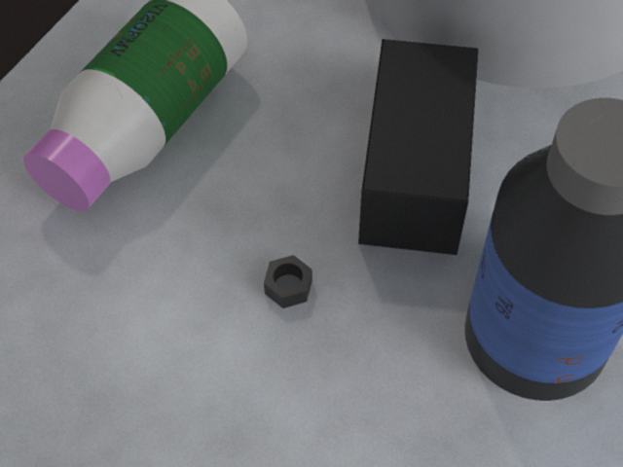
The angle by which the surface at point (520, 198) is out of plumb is 30 deg.
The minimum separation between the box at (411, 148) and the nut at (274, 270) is 0.02 m.
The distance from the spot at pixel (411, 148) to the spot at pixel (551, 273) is 0.09 m.
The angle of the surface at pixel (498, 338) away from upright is 0 deg.
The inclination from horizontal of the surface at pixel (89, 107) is 23 deg.
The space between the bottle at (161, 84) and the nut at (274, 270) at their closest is 0.06 m.
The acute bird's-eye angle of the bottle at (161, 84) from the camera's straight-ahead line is 32 deg.
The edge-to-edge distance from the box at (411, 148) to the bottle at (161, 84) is 0.06 m.
